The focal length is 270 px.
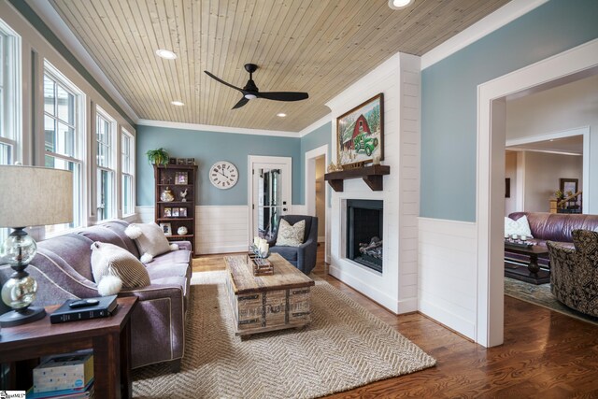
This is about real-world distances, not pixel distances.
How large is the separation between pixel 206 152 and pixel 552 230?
6.54m

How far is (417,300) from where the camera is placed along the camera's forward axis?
2965mm

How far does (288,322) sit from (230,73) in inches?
111

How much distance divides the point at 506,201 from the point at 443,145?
654 centimetres

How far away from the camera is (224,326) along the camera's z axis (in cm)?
259

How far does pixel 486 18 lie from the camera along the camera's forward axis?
7.26 feet

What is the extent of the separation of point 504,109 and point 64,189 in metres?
3.11

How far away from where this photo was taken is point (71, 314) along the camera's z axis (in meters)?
1.38

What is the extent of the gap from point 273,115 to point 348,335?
3796 millimetres

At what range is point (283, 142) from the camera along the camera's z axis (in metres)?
6.24

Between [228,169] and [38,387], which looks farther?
[228,169]

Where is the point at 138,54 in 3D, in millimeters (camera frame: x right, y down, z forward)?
(-1659, -1499, 2846)

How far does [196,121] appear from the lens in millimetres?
5445

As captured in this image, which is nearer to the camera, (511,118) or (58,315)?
(58,315)

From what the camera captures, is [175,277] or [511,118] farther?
[511,118]

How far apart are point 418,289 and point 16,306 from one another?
124 inches

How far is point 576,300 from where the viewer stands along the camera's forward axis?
281cm

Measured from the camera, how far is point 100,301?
1519mm

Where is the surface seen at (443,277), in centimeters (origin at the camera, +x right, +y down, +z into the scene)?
(140, 76, 267)

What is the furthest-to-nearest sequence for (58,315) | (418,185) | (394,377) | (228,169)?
(228,169)
(418,185)
(394,377)
(58,315)

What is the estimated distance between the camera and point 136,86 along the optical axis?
367 centimetres

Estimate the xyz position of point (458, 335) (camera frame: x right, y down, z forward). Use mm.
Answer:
(1412, 1210, 2438)

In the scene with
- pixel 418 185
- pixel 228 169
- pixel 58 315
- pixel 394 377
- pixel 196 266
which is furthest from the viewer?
pixel 228 169
